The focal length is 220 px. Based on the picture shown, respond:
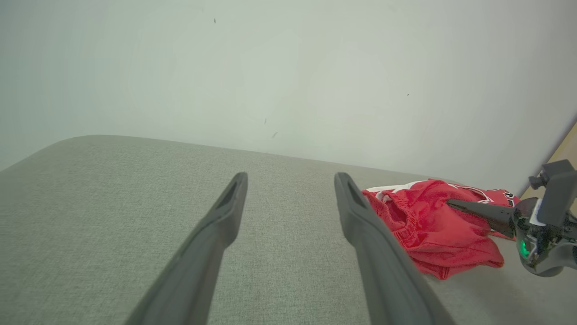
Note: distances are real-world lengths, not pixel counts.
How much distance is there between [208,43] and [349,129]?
433 mm

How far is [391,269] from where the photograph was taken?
0.062m

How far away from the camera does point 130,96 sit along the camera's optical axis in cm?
49.1

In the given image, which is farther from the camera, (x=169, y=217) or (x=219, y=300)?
(x=169, y=217)

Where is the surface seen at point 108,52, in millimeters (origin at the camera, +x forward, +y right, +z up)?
(442, -389, 257)

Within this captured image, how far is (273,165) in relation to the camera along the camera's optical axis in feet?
1.424

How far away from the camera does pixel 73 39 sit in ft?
1.364

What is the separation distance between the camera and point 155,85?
49.3 centimetres

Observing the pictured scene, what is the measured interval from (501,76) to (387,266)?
3.117 feet

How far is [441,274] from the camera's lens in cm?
27.3

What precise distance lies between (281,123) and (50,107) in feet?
1.786

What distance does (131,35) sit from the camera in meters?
0.436

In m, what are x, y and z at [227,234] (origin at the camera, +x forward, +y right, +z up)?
(0.080, -0.023, -0.023)

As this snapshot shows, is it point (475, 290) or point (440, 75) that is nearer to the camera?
point (475, 290)

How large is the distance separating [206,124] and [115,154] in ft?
0.785

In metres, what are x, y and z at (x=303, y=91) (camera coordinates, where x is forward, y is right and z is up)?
(0.572, 0.035, 0.212)

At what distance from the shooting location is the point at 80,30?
41.1 centimetres

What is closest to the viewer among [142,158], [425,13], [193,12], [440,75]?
[142,158]

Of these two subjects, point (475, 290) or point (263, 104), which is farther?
point (263, 104)

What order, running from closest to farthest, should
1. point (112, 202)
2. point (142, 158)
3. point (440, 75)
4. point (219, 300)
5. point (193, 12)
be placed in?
point (219, 300), point (112, 202), point (142, 158), point (193, 12), point (440, 75)

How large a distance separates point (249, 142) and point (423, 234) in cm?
46.5

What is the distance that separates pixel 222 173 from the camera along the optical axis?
36.5 cm

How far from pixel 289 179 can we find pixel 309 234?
0.424 feet
